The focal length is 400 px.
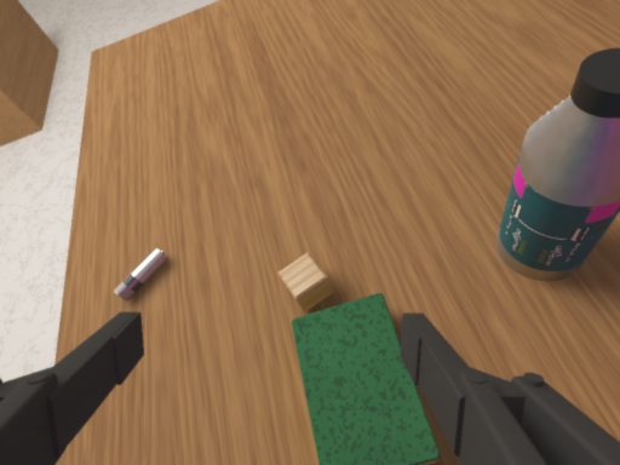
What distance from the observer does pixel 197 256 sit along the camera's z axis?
35.6 cm

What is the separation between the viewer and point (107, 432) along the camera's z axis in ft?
0.946

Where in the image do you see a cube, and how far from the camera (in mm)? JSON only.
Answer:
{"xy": [306, 281], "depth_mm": 285}

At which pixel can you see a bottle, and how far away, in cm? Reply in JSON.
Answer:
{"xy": [567, 177], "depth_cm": 19.4}

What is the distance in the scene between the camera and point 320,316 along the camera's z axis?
26.6cm

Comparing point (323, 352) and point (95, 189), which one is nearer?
point (323, 352)

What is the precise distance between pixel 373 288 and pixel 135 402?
197mm

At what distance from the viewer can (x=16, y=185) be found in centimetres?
194.7

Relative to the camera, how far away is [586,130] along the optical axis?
7.14 inches

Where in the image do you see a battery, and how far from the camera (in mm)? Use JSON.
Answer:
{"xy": [141, 274], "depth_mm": 344}

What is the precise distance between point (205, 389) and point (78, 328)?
0.140 metres

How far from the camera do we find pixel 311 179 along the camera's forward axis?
0.373m

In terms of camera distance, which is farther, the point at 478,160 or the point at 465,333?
the point at 478,160

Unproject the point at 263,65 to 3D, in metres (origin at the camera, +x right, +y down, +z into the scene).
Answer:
(-0.058, -0.206, 0.493)

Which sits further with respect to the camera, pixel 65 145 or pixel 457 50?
pixel 65 145

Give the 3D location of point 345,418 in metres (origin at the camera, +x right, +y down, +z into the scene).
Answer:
(0.021, 0.107, 0.229)

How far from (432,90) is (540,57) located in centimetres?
10.6

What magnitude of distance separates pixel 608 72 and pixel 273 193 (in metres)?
0.264

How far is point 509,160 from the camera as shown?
33.3 cm

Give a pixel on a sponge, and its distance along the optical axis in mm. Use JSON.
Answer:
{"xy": [361, 388], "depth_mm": 236}

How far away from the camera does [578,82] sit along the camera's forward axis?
0.574 ft
